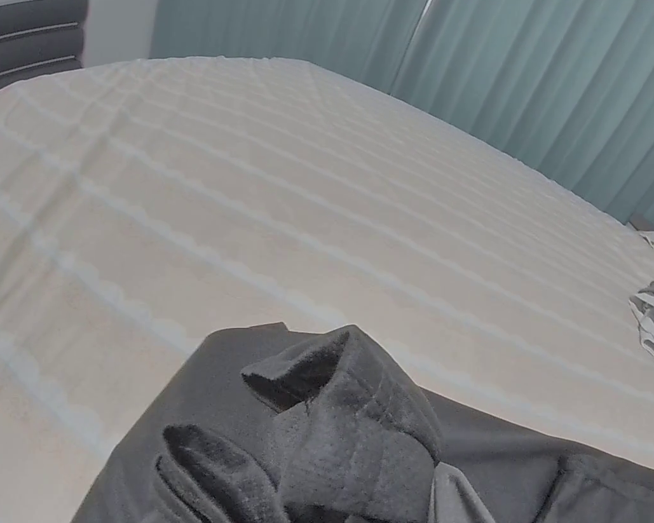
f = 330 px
How much farther from the viewer is the spot at (478, 336) than the spot at (579, 469) (inches)? Leave out the unit.
4.5
Of the spot at (203, 92) and the spot at (125, 247), which one is farther from the camera?
spot at (203, 92)
I want the depth gap: how far behind the spot at (482, 375) is the spot at (638, 116) (inches)? Leave out the unit.
29.2
Checking: how far is the spot at (432, 298) from my camera right now (inches)? Leave out the unit.
11.9
